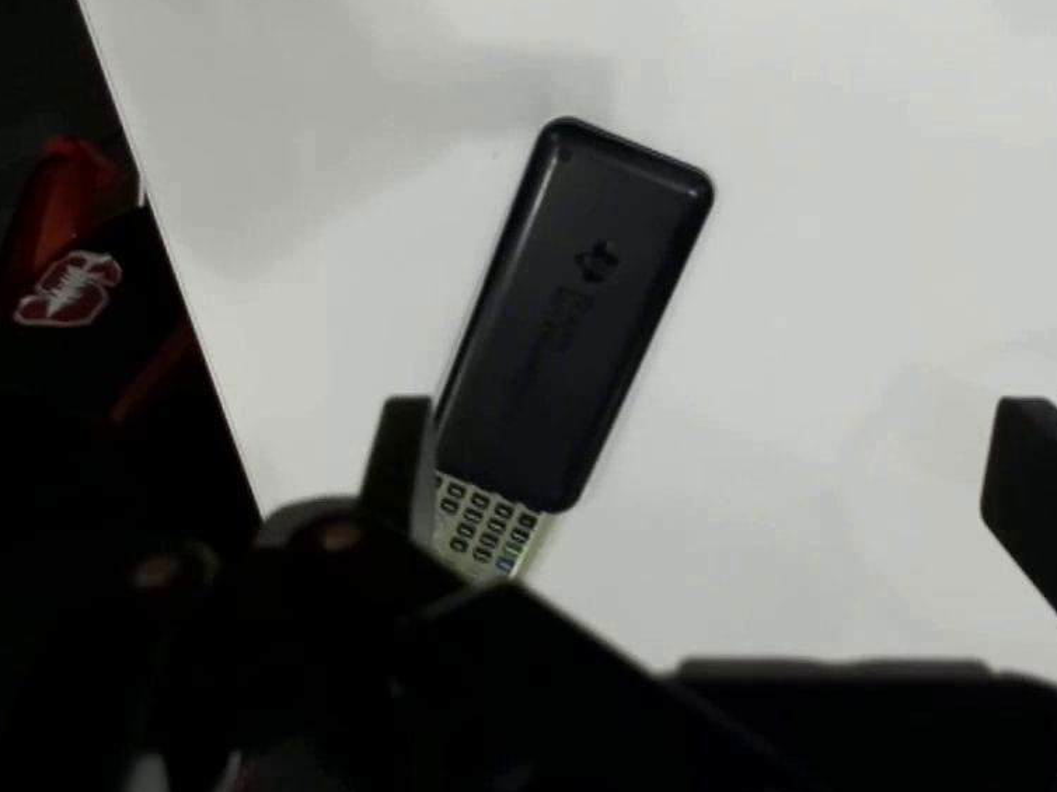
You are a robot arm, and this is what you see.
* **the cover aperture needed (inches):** 3.3
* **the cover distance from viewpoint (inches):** 19.4
